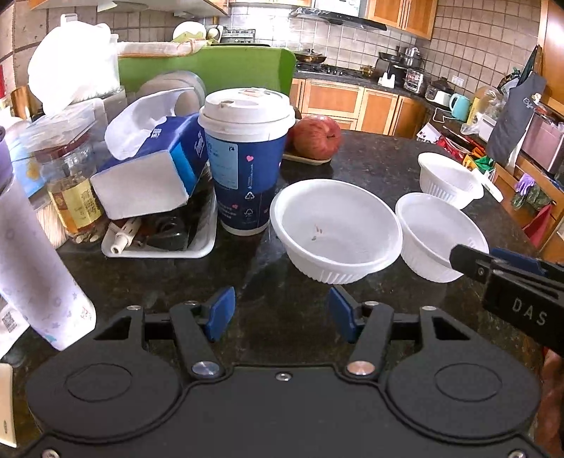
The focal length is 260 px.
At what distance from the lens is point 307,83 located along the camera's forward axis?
2210 millimetres

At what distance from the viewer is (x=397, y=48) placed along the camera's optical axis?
95.51 inches

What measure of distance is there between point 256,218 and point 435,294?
0.736ft

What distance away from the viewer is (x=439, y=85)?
191.9 centimetres

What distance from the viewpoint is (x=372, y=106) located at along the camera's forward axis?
2.41 meters

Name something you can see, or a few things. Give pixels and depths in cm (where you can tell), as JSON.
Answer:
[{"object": "white tray", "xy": [203, 247], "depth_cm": 25.1}, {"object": "purple-capped bottle", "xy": [32, 268]}, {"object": "blue paper cup", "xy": [247, 159], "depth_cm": 22.5}]

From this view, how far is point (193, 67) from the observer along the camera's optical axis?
0.43 meters

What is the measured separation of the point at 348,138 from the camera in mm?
558

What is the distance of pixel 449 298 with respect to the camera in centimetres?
25.7

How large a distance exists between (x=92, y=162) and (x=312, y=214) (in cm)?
25.4

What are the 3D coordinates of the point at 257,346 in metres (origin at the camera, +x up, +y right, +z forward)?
(-0.098, -0.024, 0.206)

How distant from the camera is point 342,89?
2279 millimetres

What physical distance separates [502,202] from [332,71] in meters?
2.03

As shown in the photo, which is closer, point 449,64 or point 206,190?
point 206,190

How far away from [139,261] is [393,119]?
290.8cm

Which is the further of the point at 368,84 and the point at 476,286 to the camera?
the point at 368,84

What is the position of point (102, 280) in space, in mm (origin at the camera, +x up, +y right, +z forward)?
(-54, -195, 227)

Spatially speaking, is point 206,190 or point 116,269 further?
point 206,190
